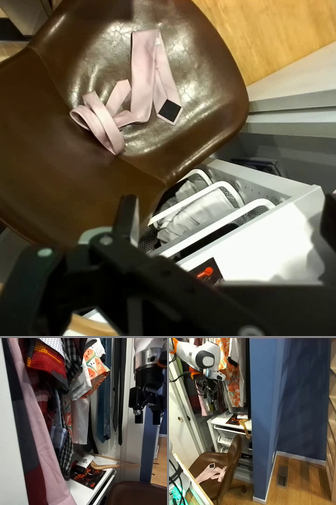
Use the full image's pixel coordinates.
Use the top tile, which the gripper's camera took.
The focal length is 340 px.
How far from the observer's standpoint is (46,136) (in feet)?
2.20

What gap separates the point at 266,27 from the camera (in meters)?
1.24

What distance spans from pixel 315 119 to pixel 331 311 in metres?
0.66

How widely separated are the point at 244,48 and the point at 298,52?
21.0 cm

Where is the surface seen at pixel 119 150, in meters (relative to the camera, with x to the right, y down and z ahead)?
(-0.116, -0.042, 0.813)

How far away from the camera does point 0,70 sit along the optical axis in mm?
656

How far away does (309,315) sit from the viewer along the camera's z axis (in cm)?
8.6

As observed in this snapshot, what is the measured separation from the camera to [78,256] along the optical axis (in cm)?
11.6

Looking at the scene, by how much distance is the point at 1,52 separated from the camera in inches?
49.09

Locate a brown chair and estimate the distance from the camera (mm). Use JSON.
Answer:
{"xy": [5, 153], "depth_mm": 545}

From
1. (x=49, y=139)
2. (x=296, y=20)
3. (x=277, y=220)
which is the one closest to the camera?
(x=277, y=220)

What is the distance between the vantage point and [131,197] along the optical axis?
151mm

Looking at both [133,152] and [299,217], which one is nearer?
[299,217]

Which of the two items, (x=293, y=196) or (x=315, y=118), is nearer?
(x=293, y=196)

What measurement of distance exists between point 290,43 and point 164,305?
135.8 centimetres

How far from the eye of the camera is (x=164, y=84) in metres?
0.84

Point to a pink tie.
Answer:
(143, 74)

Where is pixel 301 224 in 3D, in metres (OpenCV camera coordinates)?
(0.213, 0.091, 0.550)

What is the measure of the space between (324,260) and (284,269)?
7.0cm
